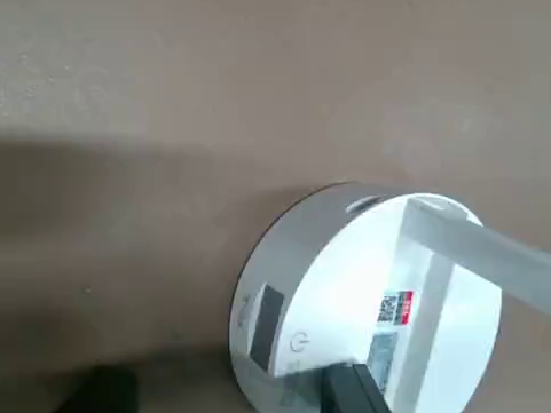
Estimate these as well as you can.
I'd like the distance from the camera to the surface at (353, 371).
Options: 0.084 m | 0.146 m | 0.048 m | 0.254 m

0.146 m

So how far away from us is the surface at (540, 100) in this picture?
Options: 0.252 m | 0.130 m | 0.034 m | 0.067 m

0.252 m

Looking at this photo, what's the depth of the surface at (140, 351)?
Options: 0.109 m | 0.157 m

0.157 m

What depth would a depth sensor at the camera report for the surface at (88, 54)?
Options: 0.652 m | 0.137 m | 0.063 m | 0.299 m

0.137 m

Let me know whether the surface at (442, 229) is farther from the camera than 0.078 m.
Options: Yes | No

Yes

From where this photo was taken, how far away is the surface at (225, 349)?
Options: 0.566 m | 1.018 m | 0.314 m | 0.175 m

0.175 m

Camera-to-surface at (309, 76) range?
Options: 0.570 m | 0.177 m | 0.318 m | 0.099 m

0.177 m

